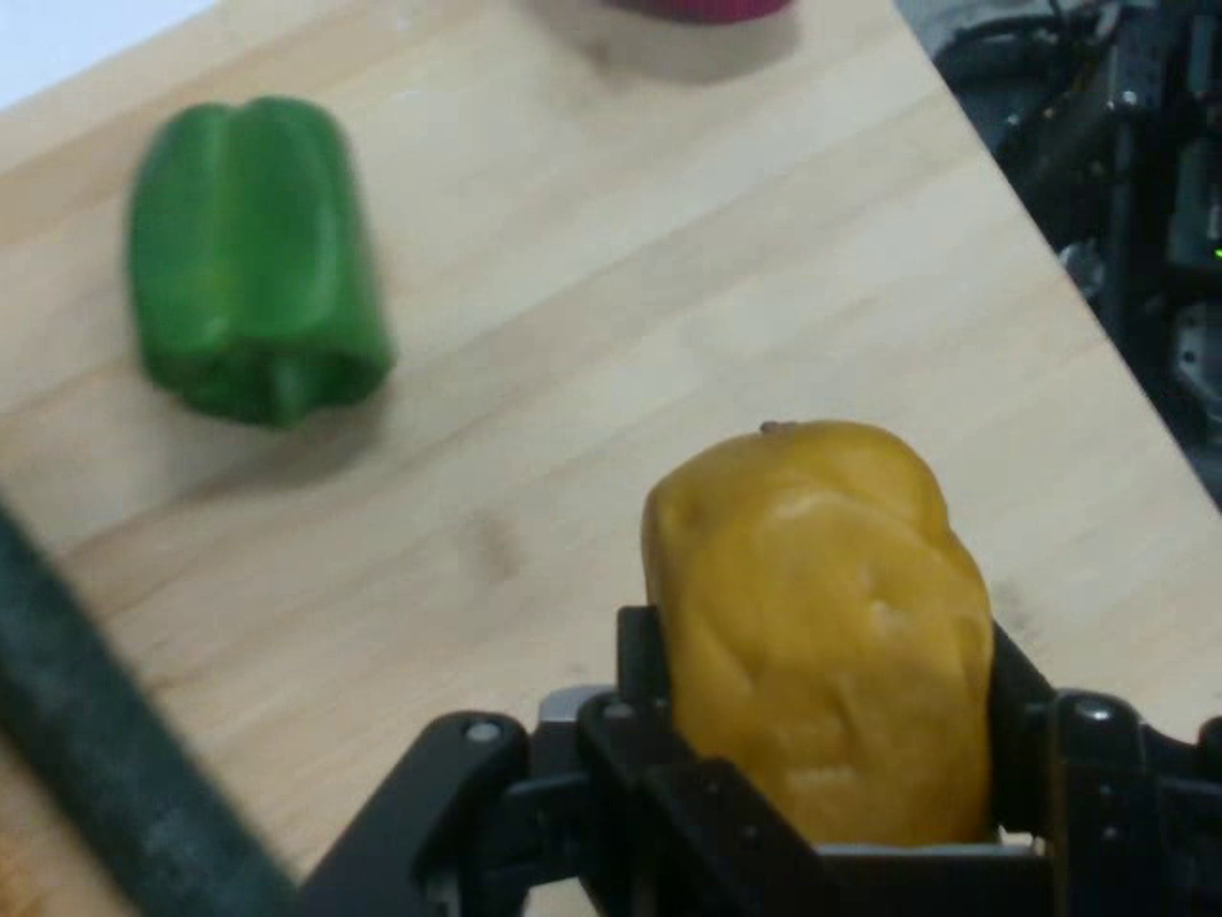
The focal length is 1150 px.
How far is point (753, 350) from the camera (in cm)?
36.2
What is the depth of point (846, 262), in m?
0.368
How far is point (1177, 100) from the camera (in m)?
0.659
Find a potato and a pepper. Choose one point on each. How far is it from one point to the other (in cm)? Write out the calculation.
Potato: pixel (823, 633), depth ≈ 14.7 cm
Pepper: pixel (254, 260), depth ≈ 30.3 cm
Difference across the image ≈ 14.1 cm
Depth difference = 30.3 - 14.7 = 15.6 cm
Straight-line distance = √(difference across the image² + depth difference²) = √(14.1² + 15.6²) = 21.0 cm
